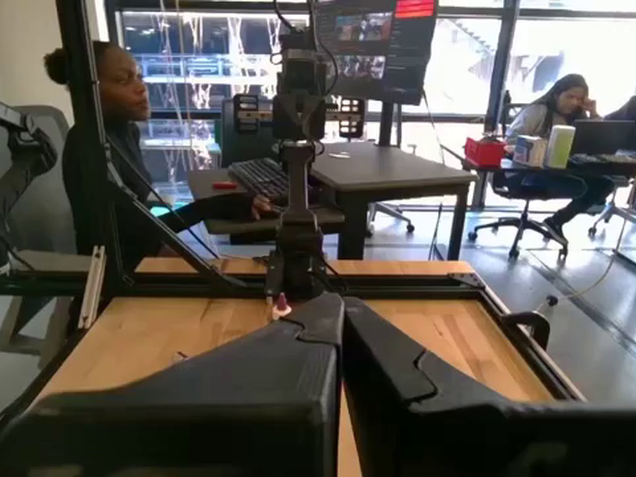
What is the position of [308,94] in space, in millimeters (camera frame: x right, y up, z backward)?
(-13, 192, -575)

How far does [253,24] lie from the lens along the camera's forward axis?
330.3 centimetres

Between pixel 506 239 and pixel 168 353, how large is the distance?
3.271 metres

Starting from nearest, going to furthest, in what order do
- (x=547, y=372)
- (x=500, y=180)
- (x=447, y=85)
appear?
(x=547, y=372), (x=500, y=180), (x=447, y=85)

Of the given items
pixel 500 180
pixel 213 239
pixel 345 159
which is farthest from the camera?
pixel 500 180

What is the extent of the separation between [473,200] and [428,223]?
1.431 ft

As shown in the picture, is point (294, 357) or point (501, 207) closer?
point (294, 357)

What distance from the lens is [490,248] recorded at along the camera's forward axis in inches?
128.70

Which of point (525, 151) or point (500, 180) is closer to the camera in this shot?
point (525, 151)

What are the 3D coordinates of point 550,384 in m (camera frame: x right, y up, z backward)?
(0.333, -0.210, -0.625)

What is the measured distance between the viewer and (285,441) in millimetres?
36

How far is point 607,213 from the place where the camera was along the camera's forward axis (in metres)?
3.440

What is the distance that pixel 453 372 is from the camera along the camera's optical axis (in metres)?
0.068

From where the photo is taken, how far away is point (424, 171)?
1259 millimetres

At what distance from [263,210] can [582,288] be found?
97.50 inches

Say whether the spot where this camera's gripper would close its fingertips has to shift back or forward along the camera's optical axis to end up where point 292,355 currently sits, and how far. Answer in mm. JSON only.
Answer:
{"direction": "back", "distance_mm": 36}

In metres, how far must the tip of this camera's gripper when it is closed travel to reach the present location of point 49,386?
0.641

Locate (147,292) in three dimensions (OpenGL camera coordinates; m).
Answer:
(-0.331, -0.104, -0.825)

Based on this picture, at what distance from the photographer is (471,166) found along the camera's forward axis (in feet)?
7.287

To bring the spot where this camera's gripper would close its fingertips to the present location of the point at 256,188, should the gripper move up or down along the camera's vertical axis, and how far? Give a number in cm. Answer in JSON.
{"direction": "up", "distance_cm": 15.8}

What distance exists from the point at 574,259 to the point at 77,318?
3.286 m

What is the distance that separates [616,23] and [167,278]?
396.4cm

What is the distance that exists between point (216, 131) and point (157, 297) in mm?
2861

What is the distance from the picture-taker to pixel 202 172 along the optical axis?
1.437 metres

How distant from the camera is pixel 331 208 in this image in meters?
1.165

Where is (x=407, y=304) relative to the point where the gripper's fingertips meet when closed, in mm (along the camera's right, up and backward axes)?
(164, -107, -724)

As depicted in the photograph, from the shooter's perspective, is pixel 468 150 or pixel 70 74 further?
pixel 468 150
